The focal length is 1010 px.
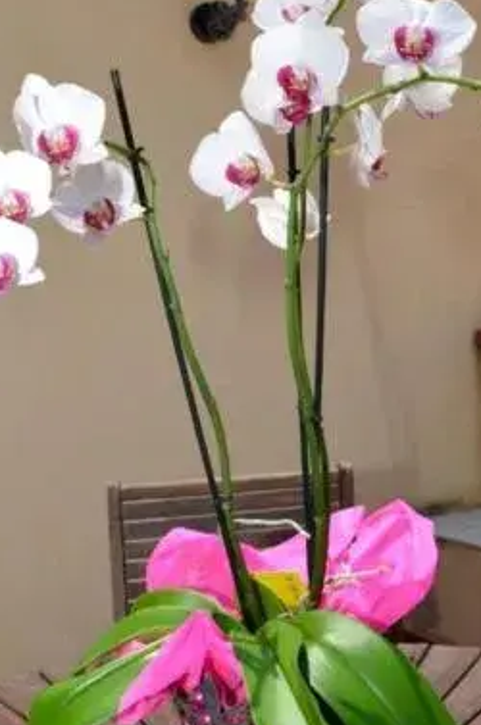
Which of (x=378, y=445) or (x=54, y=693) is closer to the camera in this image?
(x=54, y=693)

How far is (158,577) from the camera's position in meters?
1.26

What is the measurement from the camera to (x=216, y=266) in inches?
139

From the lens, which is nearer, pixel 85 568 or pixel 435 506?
pixel 85 568

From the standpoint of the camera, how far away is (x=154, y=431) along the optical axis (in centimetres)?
344

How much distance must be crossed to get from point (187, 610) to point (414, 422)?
2929 millimetres

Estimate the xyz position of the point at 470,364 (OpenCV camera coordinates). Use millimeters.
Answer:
(945, 7, 4095)

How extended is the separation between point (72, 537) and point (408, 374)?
146 centimetres

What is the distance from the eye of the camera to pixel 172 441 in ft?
11.3

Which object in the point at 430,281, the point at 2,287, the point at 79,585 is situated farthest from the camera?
the point at 430,281

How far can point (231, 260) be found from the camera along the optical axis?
140 inches

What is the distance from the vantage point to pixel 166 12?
11.3 feet

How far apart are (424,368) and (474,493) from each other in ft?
1.90

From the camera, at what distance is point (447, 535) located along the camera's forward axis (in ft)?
11.8

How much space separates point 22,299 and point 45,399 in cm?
32

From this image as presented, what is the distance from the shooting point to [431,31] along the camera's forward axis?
3.58ft

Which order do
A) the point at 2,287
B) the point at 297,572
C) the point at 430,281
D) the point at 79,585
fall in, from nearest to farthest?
the point at 2,287
the point at 297,572
the point at 79,585
the point at 430,281

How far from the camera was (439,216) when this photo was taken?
4045 millimetres

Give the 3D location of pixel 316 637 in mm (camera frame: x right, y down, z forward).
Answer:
(80, 292, 1050)

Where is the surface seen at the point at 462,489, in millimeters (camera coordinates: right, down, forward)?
(917, 523, 4080)

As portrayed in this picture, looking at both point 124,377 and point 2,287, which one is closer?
point 2,287

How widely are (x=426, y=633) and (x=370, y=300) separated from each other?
127 centimetres

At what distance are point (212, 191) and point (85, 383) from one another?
7.31 ft
